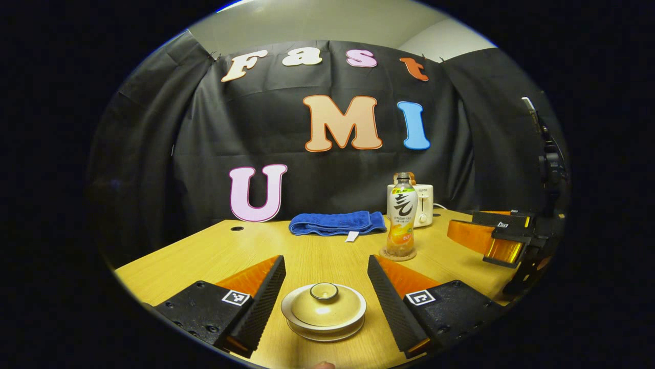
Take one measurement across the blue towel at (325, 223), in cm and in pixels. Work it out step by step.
Actual span ≈ 32.3 cm
Endpoints: (289, 225), (383, 221)
Span in the image = √((383 - 289)² + (225 - 221)²) = 94 px
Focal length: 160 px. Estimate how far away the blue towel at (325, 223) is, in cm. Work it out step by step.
Distance from the camera = focal length · actual span / span in the image = 160 · 32.3 / 94 = 55.0 cm
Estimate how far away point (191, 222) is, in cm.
57.7
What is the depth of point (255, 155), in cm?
67.4
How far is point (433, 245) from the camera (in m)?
0.318
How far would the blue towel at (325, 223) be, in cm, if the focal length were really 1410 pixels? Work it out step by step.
Distance from the camera = focal length · actual span / span in the image = 1410 · 32.3 / 94 = 484.5 cm
